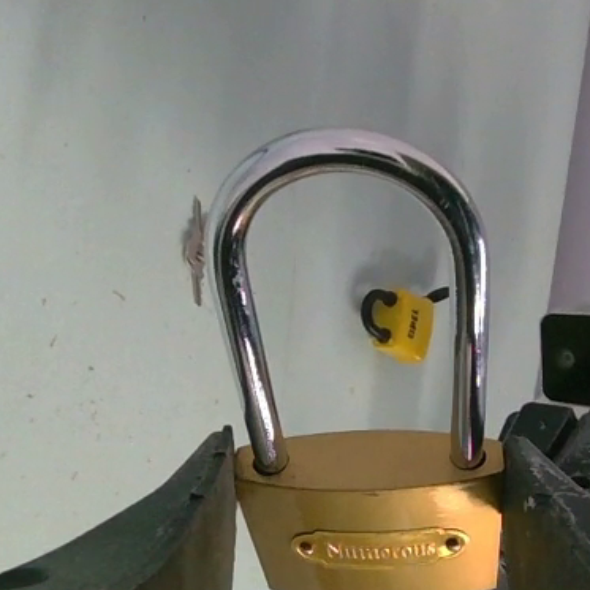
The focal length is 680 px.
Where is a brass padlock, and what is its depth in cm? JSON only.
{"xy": [369, 503], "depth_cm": 13.2}
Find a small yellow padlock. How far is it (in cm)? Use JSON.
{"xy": [397, 310], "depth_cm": 47.3}
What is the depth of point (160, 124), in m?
0.317
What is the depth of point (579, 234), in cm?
80.9
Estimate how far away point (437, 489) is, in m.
0.133
